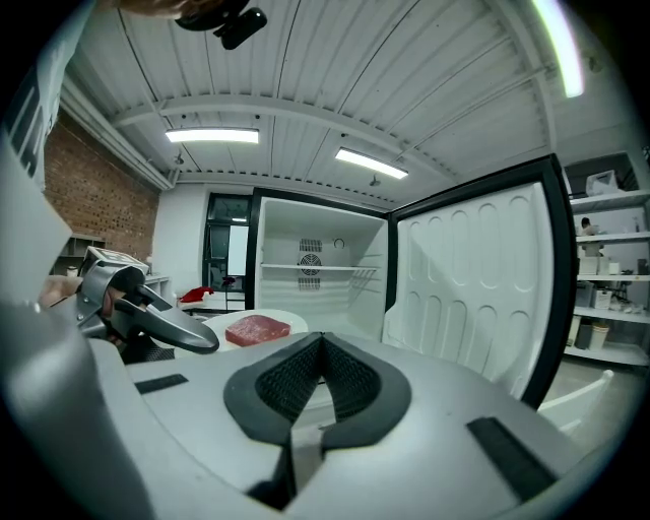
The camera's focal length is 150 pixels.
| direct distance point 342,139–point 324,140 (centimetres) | 27.7 |
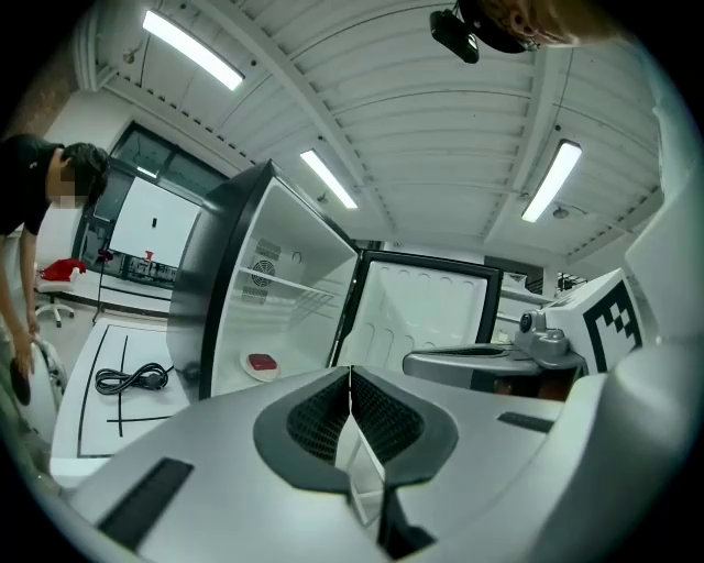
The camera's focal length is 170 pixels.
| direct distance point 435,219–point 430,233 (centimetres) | 49.6 |
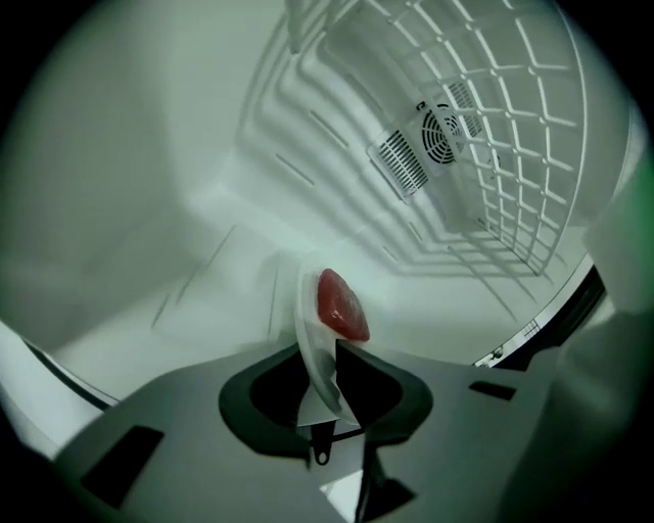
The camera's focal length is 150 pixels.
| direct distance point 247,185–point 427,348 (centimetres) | 35.0 |
